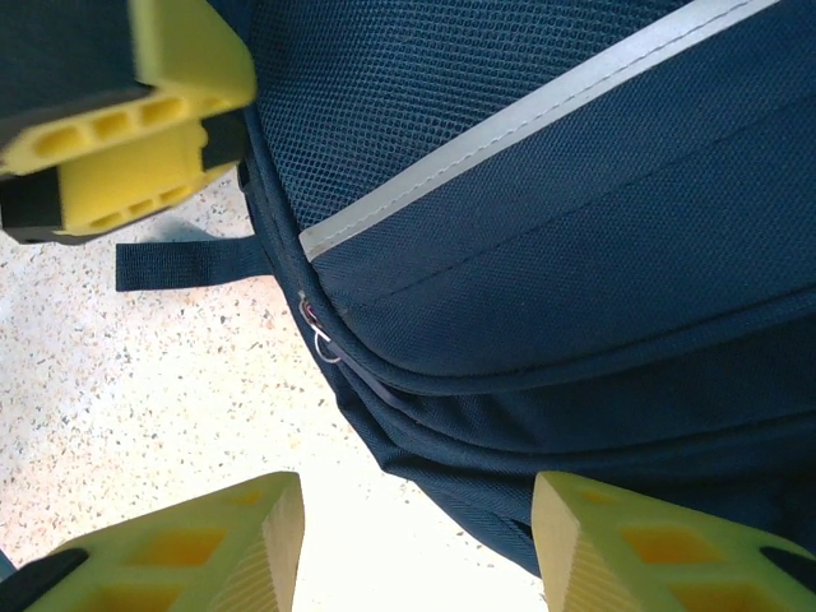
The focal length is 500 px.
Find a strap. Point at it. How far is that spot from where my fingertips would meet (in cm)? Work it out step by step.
Where the fingertips would meet: at (415, 494), depth ≈ 9.4 cm
Strap: at (151, 267), depth ≈ 25.6 cm
Forward = object depth - fingertip depth = 25.6 - 9.4 = 16.2 cm
Right of the fingertips ≈ -13.5 cm
Down from the fingertips ≈ -5.5 cm
Total distance = sqrt(forward^2 + right^2 + down^2) = sqrt(16.2^2 + (-13.5)^2 + (-5.5)^2) = 21.8 cm
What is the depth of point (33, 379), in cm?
30.0
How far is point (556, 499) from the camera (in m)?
0.079
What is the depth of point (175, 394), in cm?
26.5
